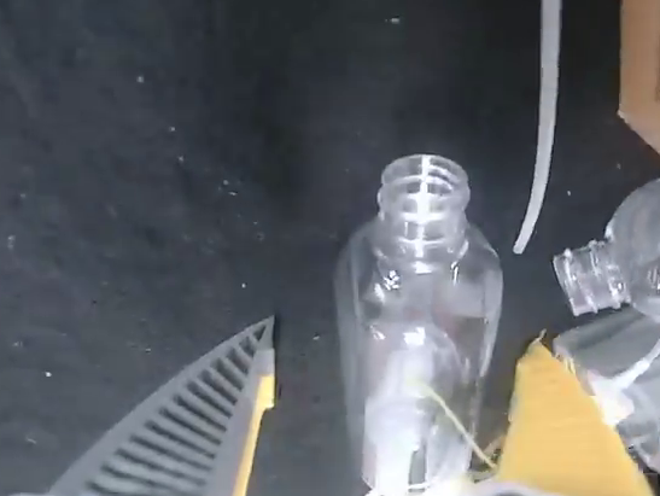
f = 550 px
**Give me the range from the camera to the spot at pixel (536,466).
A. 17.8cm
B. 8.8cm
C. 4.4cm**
B

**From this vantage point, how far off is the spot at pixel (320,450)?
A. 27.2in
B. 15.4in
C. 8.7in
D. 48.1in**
C

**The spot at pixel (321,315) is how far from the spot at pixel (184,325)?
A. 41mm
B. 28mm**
A

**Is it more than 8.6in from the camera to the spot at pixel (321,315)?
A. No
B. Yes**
A

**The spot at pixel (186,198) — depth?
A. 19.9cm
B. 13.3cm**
B

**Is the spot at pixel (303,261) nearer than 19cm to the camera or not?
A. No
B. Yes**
B

